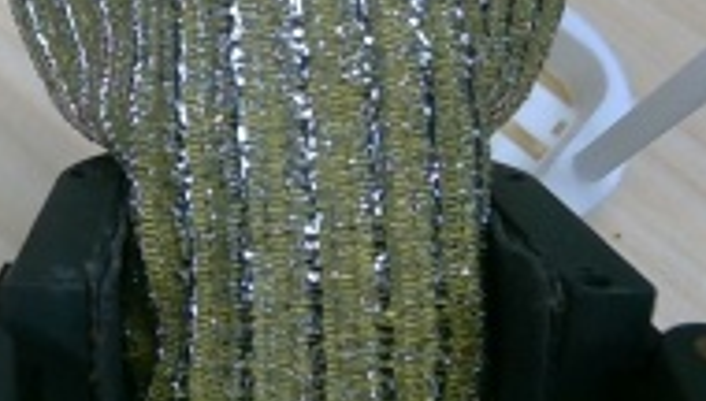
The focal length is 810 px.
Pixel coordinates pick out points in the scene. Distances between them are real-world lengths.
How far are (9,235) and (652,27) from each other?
181mm

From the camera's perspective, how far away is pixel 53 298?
0.07 meters

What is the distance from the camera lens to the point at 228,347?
0.262 ft

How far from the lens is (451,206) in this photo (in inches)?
3.22

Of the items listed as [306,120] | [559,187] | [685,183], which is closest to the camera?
[306,120]

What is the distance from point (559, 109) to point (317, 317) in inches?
5.63

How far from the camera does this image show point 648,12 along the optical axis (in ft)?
0.78

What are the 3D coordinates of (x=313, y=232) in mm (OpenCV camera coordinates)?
(-4, 3, 78)

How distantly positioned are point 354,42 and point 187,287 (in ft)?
0.10

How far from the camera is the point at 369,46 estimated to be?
76 millimetres

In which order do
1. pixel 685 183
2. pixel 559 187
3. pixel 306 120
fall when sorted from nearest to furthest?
pixel 306 120, pixel 559 187, pixel 685 183

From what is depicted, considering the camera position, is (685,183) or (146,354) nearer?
(146,354)

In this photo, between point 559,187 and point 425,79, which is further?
point 559,187

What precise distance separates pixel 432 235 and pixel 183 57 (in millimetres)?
30

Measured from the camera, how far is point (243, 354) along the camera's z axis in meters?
0.08

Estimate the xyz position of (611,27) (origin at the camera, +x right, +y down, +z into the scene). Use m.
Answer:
(0.070, -0.048, 0.235)

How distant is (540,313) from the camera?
0.08 meters

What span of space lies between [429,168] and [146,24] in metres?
0.03

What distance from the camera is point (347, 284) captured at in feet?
0.26

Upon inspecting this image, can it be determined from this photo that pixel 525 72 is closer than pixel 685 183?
Yes

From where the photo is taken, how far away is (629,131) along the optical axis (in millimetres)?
167

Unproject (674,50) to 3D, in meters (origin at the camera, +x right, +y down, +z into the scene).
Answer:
(0.086, -0.042, 0.236)
